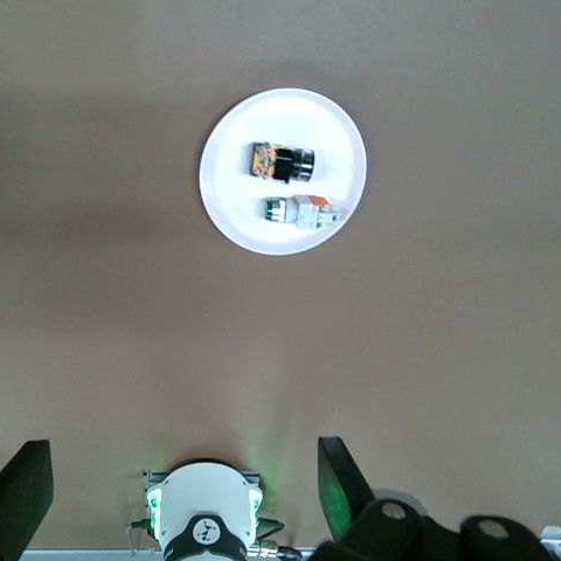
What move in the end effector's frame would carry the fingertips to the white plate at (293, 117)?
9.9 centimetres right, 19.7 centimetres up, 34.1 centimetres forward.

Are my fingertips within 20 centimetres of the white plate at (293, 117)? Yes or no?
No.

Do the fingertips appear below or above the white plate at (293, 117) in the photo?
Below.

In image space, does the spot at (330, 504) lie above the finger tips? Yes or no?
No.

